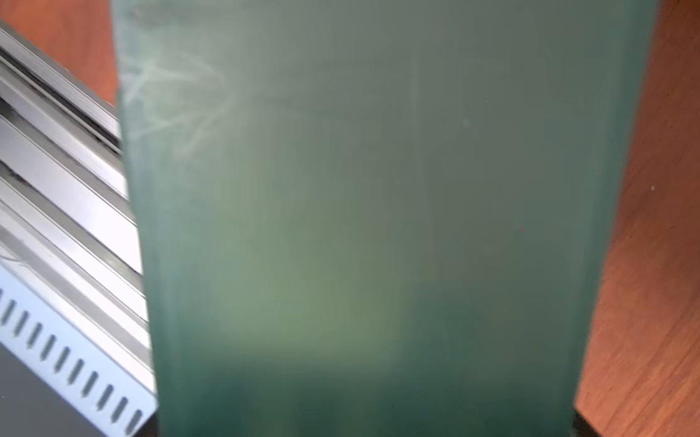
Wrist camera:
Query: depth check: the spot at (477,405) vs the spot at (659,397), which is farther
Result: The spot at (659,397).
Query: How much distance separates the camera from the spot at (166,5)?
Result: Approx. 51 millimetres.
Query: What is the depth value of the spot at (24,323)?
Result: Approx. 268 millimetres.
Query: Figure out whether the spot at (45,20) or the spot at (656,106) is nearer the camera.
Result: The spot at (656,106).
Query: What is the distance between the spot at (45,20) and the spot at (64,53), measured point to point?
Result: Approx. 21 millimetres.
